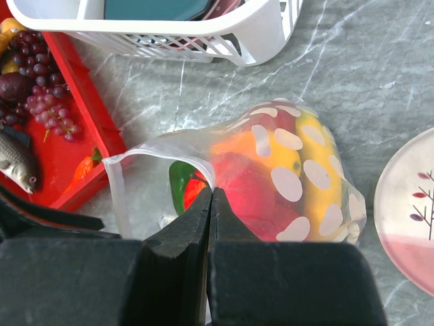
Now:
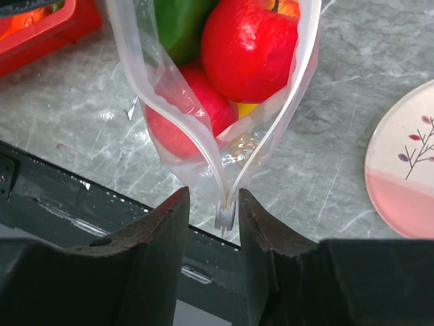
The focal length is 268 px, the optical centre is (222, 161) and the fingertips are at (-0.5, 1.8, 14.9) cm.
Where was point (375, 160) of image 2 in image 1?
[387, 225]
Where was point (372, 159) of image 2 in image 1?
[384, 225]
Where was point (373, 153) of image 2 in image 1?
[383, 219]
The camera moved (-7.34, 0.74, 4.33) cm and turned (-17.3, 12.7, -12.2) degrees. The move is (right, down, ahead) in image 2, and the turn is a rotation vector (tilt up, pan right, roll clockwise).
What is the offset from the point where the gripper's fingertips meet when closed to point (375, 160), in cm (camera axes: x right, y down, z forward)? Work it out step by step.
In image 1: (387, 225)
Lens distortion: small
With the camera's turn undone = (387, 225) rotated by (17.3, -12.7, 12.2) degrees = (303, 164)
Parallax in x = 303 - 375 = -72 px
Pixels from centre = 303 - 222 = 81 px
Depth = (focal length * move right - pixels from centre * move ahead) / parallax = (268 * (-7.34) - 81 * 4.33) / (-72) = (-1967.12 - 350.73) / (-72) = -2317.85 / (-72) = 32.2 cm
Right of the camera: about 18.6 cm
Down from the camera: about -0.1 cm
From the fingertips = (right, down, depth) - fingertips = (18.6, -0.1, 32.2) - (-0.5, 1.8, 14.9) = (19.1, -1.9, 17.3) cm
Is that point where the fingertips would close? no
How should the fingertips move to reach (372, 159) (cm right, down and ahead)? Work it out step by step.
In image 1: (384, 225)
Lens distortion: small
With the camera's turn undone = (384, 225) rotated by (17.3, -12.7, 12.2) degrees = (301, 164)
Parallax in x = 301 - 372 = -71 px
Pixels from centre = 301 - 222 = 79 px
Depth = (focal length * move right - pixels from centre * move ahead) / parallax = (268 * (-7.34) - 79 * 4.33) / (-71) = (-1967.12 - 342.07) / (-71) = -2309.19 / (-71) = 32.5 cm
Right of the camera: about 18.5 cm
Down from the camera: about -0.2 cm
From the fingertips = (right, down, depth) - fingertips = (18.5, -0.2, 32.5) - (-0.5, 1.8, 14.9) = (19.0, -2.0, 17.6) cm
Is that point where the fingertips would close? no
